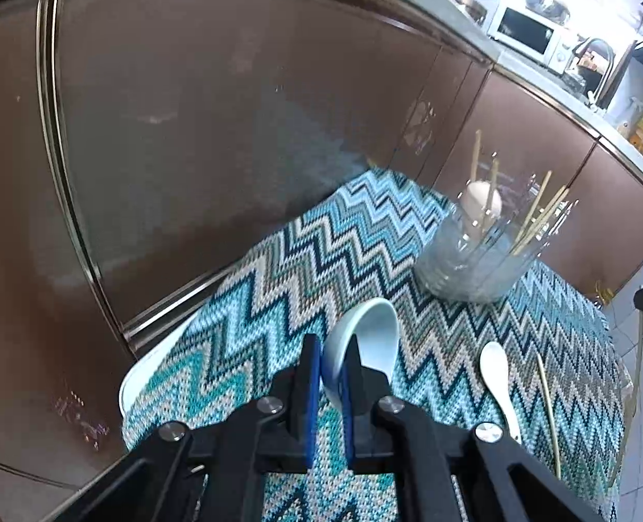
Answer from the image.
Could you check if pixel [236, 165] is closer to the camera than 0.6 metres? (Y/N) Y
Could you check if pixel [412, 177] is closer to the camera than 2 metres? (Y/N) Y
Could you check if pixel [326, 319] is closer to the camera than 0.68 metres? (Y/N) Y
